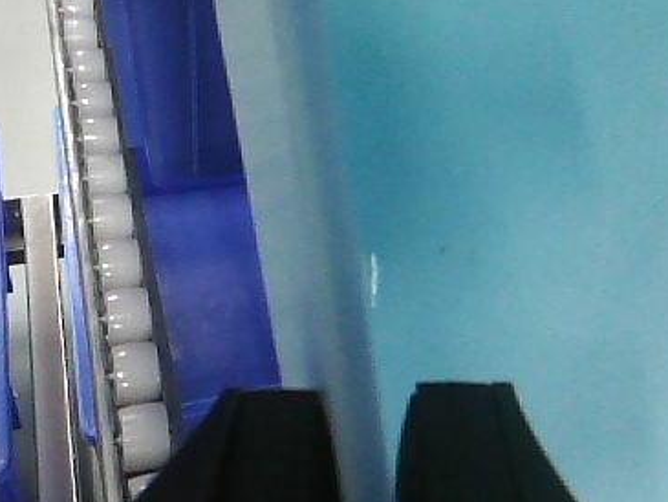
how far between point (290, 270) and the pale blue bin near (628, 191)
Approximately 10 cm

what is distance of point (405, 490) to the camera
Approximately 9 cm

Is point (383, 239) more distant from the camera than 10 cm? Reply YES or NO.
YES

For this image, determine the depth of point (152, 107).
Approximately 52 cm

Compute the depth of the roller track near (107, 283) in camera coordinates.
Approximately 51 cm

